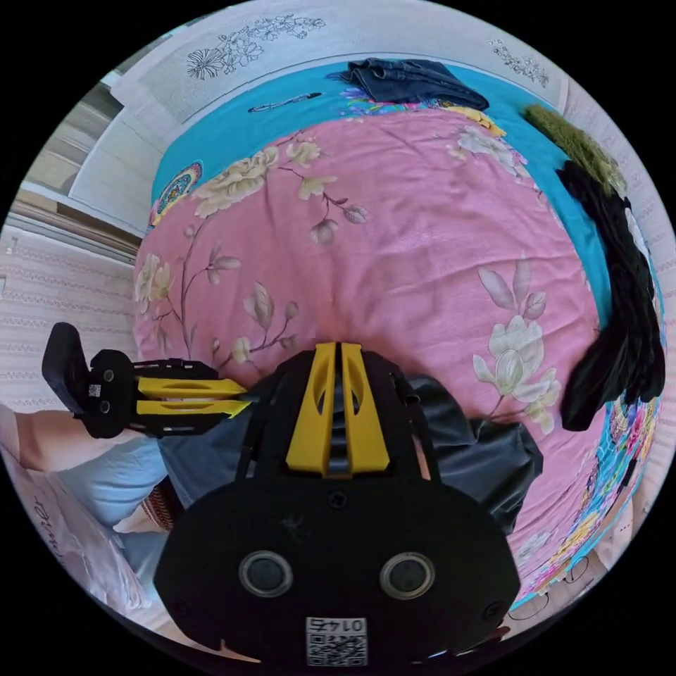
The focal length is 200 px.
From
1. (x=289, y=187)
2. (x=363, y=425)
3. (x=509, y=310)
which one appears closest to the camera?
(x=363, y=425)

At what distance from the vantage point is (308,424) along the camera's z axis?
0.07m

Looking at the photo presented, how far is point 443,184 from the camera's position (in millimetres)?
183

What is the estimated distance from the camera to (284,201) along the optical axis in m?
0.22

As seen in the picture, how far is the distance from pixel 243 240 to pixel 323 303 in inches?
5.91

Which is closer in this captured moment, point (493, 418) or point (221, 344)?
point (493, 418)

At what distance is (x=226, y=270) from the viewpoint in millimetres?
227

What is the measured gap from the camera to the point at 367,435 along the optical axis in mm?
67

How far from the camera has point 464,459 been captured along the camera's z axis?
0.561 ft

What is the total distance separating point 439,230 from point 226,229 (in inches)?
11.20

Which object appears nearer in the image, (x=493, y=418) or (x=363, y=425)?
(x=363, y=425)

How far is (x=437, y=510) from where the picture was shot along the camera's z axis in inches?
1.53

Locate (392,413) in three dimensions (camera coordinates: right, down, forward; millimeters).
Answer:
(22, 28, 75)

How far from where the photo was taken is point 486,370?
0.570ft

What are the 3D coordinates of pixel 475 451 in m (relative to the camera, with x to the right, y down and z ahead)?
(0.154, 0.118, 0.168)

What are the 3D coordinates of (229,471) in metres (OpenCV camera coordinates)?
(-0.151, 0.177, 0.217)

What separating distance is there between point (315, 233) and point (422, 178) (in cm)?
16.4

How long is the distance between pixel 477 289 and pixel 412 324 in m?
0.08

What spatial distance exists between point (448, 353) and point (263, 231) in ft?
0.87

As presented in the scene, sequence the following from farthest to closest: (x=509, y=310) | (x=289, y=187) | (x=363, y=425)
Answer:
(x=289, y=187) → (x=509, y=310) → (x=363, y=425)

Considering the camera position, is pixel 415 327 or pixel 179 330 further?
pixel 179 330

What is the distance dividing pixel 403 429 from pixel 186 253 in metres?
0.36

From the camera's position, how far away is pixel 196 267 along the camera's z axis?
23.5 centimetres
